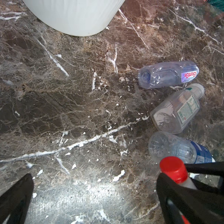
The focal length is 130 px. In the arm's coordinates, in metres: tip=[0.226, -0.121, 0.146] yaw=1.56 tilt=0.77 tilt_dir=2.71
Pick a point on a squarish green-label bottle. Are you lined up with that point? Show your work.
Squarish green-label bottle: at (176, 110)
Where the gripper would land if it went straight down: (63, 157)
Error right in the picture ≈ 0.210 m
Error up in the picture ≈ 0.080 m
Picture right, in the arm's axes = (cos(yaw), sin(yaw)) = (cos(1.56), sin(1.56)) = (0.011, 1.000)
Picture up, in the arm's axes = (-sin(yaw), cos(yaw)) = (-1.000, 0.011)
Move = error right * picture right + error up * picture up = 0.210 * (0.011, 1.000) + 0.080 * (-1.000, 0.011) = (-0.078, 0.211) m
Target = tip + move = (0.226, -0.121) + (-0.078, 0.211) = (0.148, 0.090) m
Distance to move = sqrt((-0.078)^2 + 0.211^2) = 0.225 m
Lined up (within 0.02 m)? 0.225 >= 0.02, so no
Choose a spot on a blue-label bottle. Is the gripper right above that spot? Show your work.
Blue-label bottle: at (180, 149)
Where the gripper would land if it went straight down: (63, 157)
Error right in the picture ≈ 0.213 m
Error up in the picture ≈ 0.010 m
Picture right, in the arm's axes = (cos(yaw), sin(yaw)) = (cos(1.56), sin(1.56)) = (0.011, 1.000)
Picture up, in the arm's axes = (-sin(yaw), cos(yaw)) = (-1.000, 0.011)
Move = error right * picture right + error up * picture up = 0.213 * (0.011, 1.000) + 0.010 * (-1.000, 0.011) = (-0.008, 0.213) m
Target = tip + move = (0.226, -0.121) + (-0.008, 0.213) = (0.218, 0.092) m
Distance to move = sqrt((-0.008)^2 + 0.213^2) = 0.213 m
Lined up (within 0.02 m)? 0.213 >= 0.02, so no
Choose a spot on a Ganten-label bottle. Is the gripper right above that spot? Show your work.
Ganten-label bottle: at (168, 74)
Where the gripper would land if it went straight down: (63, 157)
Error right in the picture ≈ 0.211 m
Error up in the picture ≈ 0.157 m
Picture right, in the arm's axes = (cos(yaw), sin(yaw)) = (cos(1.56), sin(1.56)) = (0.011, 1.000)
Picture up, in the arm's axes = (-sin(yaw), cos(yaw)) = (-1.000, 0.011)
Move = error right * picture right + error up * picture up = 0.211 * (0.011, 1.000) + 0.157 * (-1.000, 0.011) = (-0.155, 0.213) m
Target = tip + move = (0.226, -0.121) + (-0.155, 0.213) = (0.071, 0.092) m
Distance to move = sqrt((-0.155)^2 + 0.213^2) = 0.263 m
Lined up (within 0.02 m)? 0.263 >= 0.02, so no
